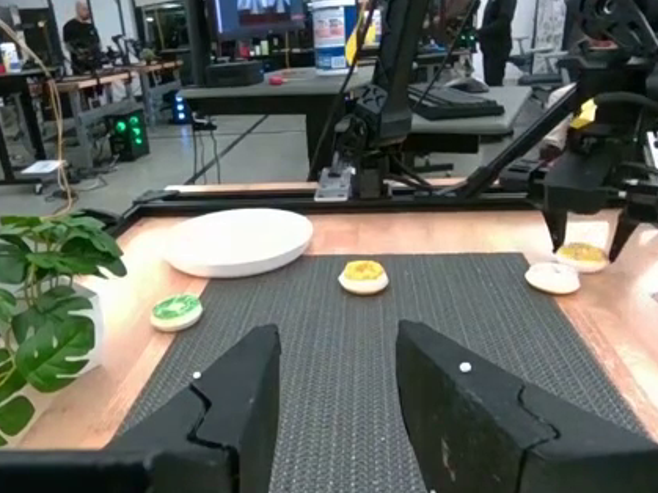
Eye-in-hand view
Query: Is pixel column 110, row 71 nearer to the point the photo was taken from than pixel column 635, row 398?
[A] Yes [B] No
Result: B
Query: Is pixel column 357, row 184 nearer to the point the photo was taken from than pixel column 335, row 485?
[A] No [B] Yes
Result: A
Query: Is pixel column 88, row 176 nearer to the point the photo was taken from than pixel column 280, row 7?
[A] No [B] Yes
Result: A
Query: distance from camera to pixel column 153, row 347?
[A] 129 cm [B] 45 cm [C] 76 cm
Result: B
Query: Let me check the distance from pixel column 88, row 176 to pixel column 335, row 485.
[A] 475 cm [B] 121 cm [C] 61 cm [D] 240 cm
Result: A
Query: What's the spatial distance between pixel column 110, row 71 and pixel column 153, row 347?
[A] 1001 cm [B] 505 cm [C] 255 cm
Result: B
Query: What is the true 3D distance from pixel column 280, row 7 to pixel column 635, row 398?
[A] 140 cm [B] 67 cm [C] 32 cm [D] 291 cm
Result: A
